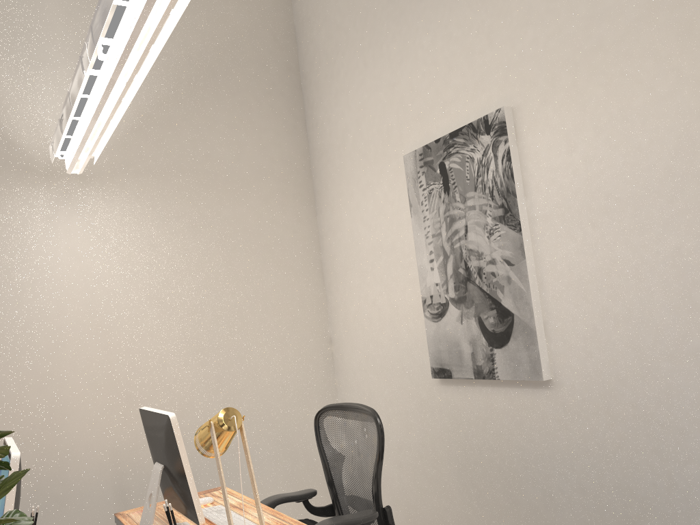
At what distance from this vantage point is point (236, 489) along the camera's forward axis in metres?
3.62

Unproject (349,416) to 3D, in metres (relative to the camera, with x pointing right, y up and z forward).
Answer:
(0.00, -0.69, 2.87)

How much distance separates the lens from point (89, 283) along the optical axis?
3345mm

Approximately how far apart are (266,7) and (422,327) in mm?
2508

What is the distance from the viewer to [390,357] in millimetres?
3518

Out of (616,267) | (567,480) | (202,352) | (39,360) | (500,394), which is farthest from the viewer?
(202,352)

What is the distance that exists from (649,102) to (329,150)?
86.7 inches

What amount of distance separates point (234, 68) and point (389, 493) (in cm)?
287

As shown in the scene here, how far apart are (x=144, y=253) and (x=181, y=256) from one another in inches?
8.5

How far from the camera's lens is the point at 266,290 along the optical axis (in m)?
3.89

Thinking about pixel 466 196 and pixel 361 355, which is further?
pixel 361 355

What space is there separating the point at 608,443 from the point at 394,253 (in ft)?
5.02

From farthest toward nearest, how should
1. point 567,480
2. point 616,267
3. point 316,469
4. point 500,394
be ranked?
point 316,469
point 500,394
point 567,480
point 616,267

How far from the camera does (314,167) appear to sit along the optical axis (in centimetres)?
415

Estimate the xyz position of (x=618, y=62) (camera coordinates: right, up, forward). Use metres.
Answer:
(0.98, 0.76, 2.21)

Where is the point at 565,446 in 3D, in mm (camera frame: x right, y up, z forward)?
(890, -719, 2503)

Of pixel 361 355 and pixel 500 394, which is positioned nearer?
pixel 500 394

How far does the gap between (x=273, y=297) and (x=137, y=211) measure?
981 mm

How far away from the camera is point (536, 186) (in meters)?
2.56

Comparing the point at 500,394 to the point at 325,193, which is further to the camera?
the point at 325,193

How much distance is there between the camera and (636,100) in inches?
84.9

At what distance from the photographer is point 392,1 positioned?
131 inches

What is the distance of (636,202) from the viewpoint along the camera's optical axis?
2.18 metres
